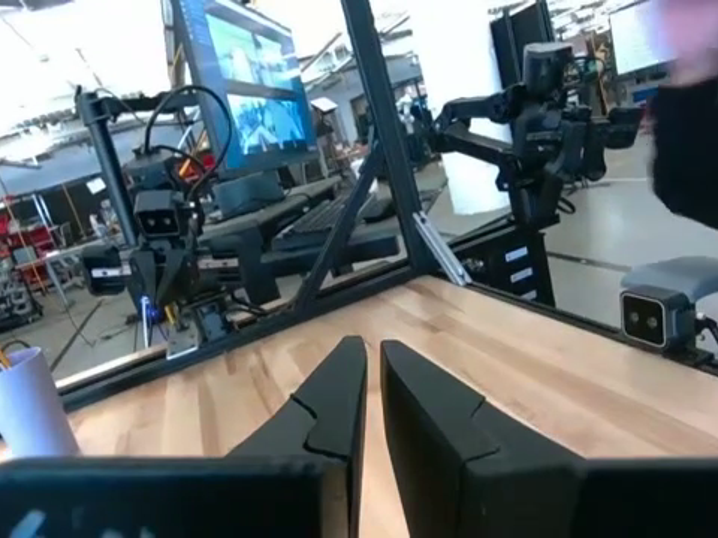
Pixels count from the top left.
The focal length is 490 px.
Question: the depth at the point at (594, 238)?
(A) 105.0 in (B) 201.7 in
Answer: A

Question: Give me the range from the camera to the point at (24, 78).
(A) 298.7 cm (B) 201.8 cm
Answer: B

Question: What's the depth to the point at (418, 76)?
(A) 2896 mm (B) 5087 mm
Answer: A

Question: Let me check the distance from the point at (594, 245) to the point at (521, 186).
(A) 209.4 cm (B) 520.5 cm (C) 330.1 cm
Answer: A

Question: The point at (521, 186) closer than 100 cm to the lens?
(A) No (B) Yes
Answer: B

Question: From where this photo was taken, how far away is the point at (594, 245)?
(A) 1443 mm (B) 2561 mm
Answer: B

